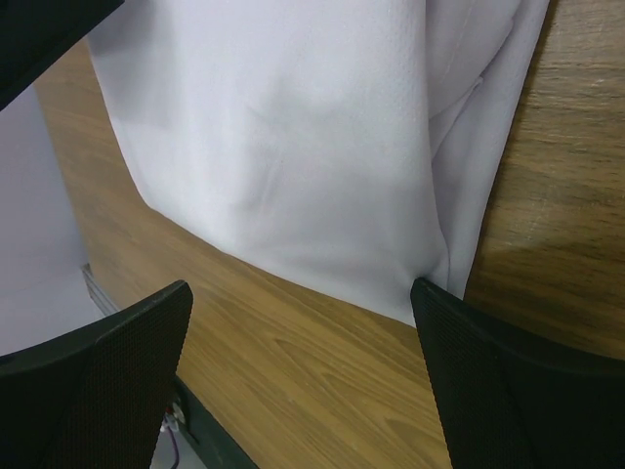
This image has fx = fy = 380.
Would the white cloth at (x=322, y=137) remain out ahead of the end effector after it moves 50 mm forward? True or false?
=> False.
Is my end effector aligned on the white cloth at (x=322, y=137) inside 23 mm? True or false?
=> False.
